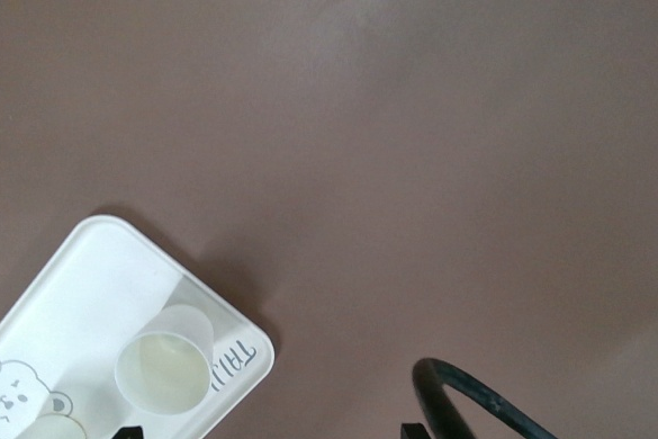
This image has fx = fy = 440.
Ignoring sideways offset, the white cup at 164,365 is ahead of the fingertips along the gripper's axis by 9 in.
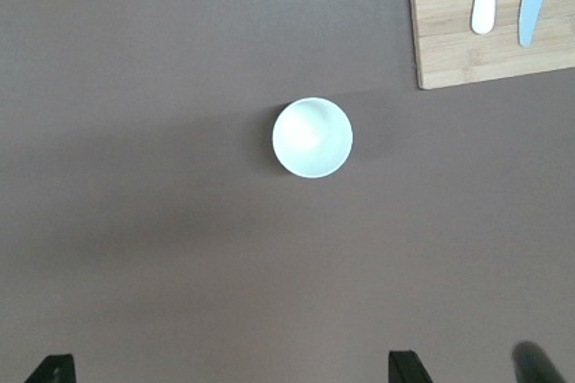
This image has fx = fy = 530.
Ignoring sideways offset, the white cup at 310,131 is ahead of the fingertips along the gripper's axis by 16 in.
